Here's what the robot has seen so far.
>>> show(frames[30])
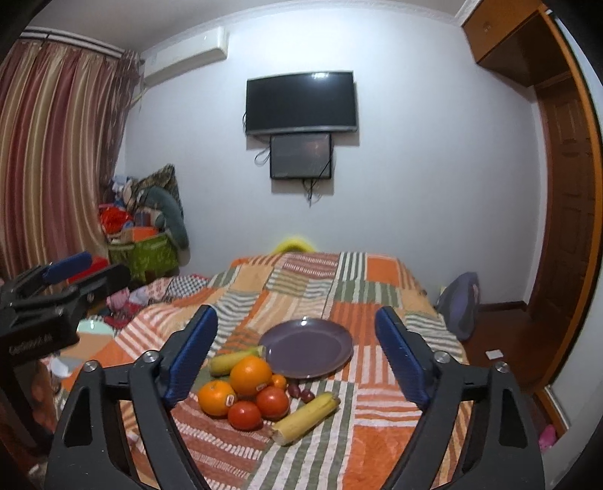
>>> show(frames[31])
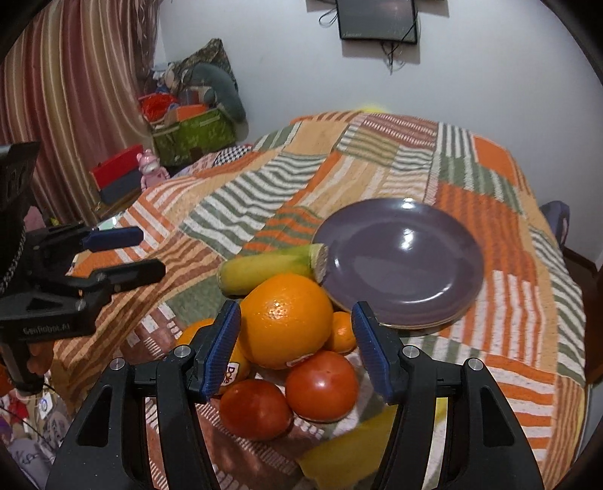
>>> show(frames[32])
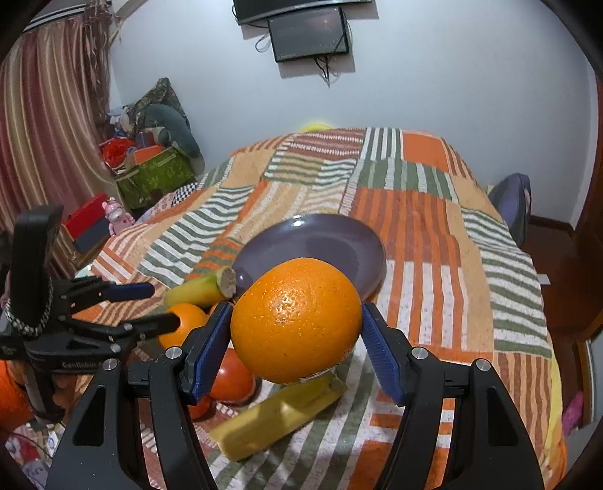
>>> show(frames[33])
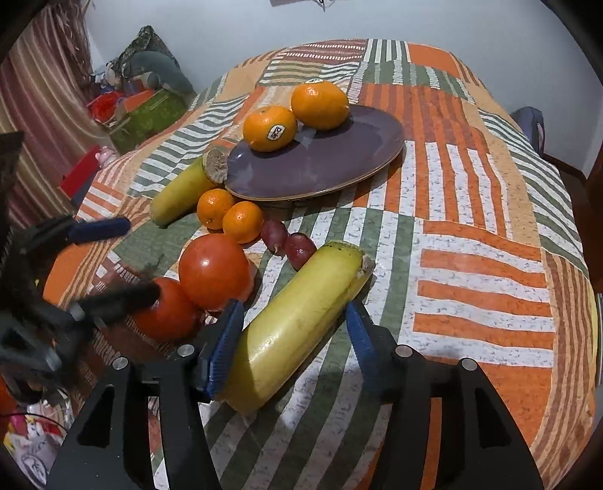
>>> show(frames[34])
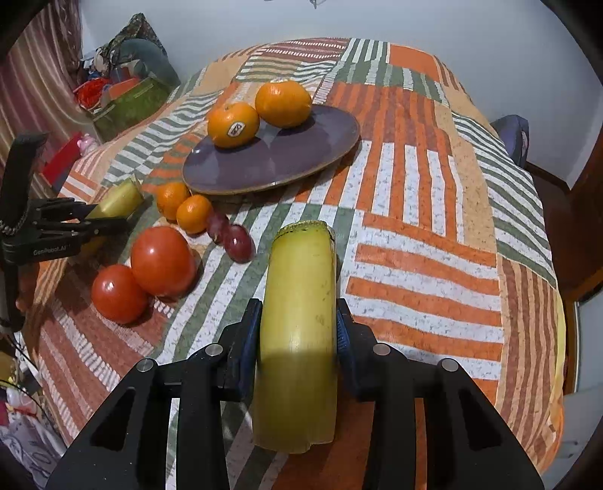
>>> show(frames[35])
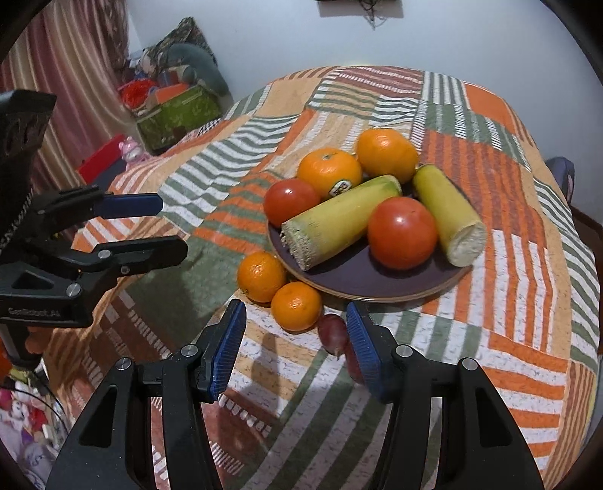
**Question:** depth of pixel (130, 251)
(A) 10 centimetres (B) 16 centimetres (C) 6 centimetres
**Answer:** A

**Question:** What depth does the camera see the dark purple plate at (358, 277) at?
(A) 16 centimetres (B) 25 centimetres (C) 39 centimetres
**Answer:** A

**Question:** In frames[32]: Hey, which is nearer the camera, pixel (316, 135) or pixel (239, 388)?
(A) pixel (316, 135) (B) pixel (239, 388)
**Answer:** B

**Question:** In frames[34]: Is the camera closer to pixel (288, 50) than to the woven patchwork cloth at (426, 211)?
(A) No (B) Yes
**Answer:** A

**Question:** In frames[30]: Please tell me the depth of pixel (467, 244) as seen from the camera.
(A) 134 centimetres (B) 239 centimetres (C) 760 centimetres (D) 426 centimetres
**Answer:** A

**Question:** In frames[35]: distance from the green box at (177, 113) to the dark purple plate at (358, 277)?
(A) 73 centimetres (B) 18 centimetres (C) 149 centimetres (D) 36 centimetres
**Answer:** C

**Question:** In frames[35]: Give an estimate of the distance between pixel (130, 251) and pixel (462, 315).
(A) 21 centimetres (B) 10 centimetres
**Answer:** A

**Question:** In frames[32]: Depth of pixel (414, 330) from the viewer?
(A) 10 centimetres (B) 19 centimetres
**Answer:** B

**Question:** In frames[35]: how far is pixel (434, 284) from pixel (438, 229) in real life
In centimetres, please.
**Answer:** 4 centimetres.

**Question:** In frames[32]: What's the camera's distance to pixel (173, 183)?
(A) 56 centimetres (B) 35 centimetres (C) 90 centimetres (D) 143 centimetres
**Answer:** D

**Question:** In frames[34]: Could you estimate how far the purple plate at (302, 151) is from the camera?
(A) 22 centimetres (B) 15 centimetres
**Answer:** A

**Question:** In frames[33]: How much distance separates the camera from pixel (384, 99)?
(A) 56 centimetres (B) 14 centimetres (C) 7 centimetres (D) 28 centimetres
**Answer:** D

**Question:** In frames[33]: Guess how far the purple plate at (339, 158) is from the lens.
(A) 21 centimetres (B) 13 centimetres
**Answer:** A

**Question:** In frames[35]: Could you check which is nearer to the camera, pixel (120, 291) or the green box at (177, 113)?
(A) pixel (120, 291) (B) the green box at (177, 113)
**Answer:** A

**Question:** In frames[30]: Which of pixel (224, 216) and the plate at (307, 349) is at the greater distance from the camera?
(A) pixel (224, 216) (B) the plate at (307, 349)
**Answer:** A

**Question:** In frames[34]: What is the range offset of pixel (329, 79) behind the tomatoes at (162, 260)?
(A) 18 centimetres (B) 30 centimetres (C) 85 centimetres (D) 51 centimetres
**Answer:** A

